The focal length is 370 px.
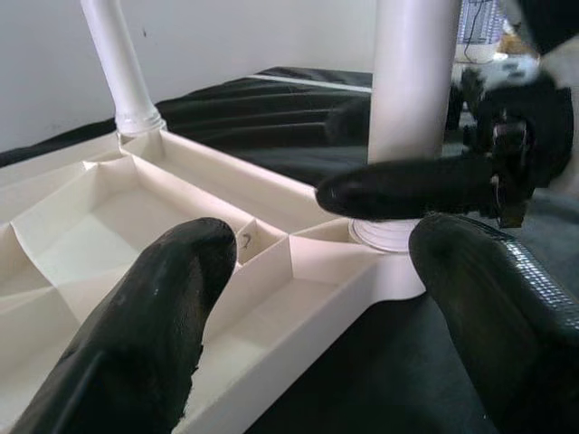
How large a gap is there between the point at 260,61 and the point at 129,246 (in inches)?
25.70

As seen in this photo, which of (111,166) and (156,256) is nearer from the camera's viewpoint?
(156,256)

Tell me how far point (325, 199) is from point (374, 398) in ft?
0.336

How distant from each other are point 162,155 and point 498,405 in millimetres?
407

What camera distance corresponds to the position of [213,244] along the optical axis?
0.085 m

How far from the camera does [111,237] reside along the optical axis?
29.1 centimetres

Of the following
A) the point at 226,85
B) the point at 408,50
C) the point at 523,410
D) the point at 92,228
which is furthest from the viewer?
the point at 226,85

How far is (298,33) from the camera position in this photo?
2.773 ft

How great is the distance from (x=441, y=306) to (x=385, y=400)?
0.115m

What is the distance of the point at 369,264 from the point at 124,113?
31.1 cm

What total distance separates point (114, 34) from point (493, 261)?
406 millimetres

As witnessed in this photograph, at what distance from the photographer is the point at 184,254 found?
74 mm

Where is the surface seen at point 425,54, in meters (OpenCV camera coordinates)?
(0.059, -0.074, 0.166)

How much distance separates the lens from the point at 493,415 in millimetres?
70

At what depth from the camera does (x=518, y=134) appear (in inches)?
5.92

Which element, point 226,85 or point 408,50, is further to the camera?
point 226,85

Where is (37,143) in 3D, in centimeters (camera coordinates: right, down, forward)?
(-36.1, -10.4, 51.4)

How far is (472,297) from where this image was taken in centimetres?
7.2

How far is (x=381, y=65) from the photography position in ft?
0.585

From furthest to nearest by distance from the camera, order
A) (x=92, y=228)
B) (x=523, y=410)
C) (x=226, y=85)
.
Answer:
(x=226, y=85) → (x=92, y=228) → (x=523, y=410)

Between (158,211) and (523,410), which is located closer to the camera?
(523,410)

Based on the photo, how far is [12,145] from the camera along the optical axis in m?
0.494

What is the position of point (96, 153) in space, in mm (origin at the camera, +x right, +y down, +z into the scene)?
(-204, -66, 377)
